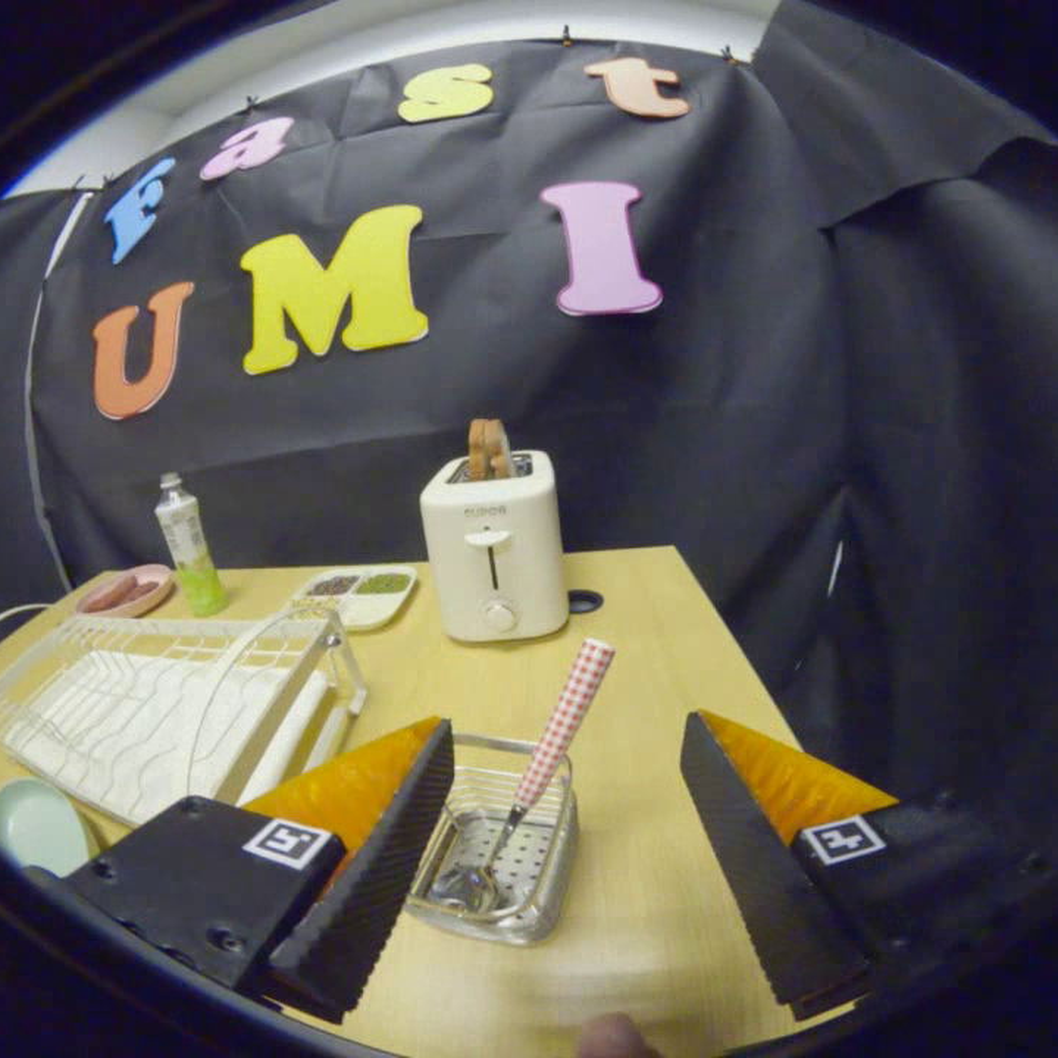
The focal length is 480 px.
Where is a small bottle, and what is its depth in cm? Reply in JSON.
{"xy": [177, 512], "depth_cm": 42.4}
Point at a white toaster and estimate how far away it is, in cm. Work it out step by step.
Pixel: (490, 519)
Edge pixels: (429, 554), (560, 540)
Size in pixels = √((560 - 429)² + (554 - 540)²) = 132 px
True size ≈ 11.3 cm
Distance = focal length · true size / size in pixels = 480 · 11.3 / 132 = 41.1 cm
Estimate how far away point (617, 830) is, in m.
0.205
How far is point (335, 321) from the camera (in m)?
0.578
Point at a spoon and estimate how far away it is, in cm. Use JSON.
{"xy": [470, 891], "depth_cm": 15.8}
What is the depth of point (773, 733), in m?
0.264
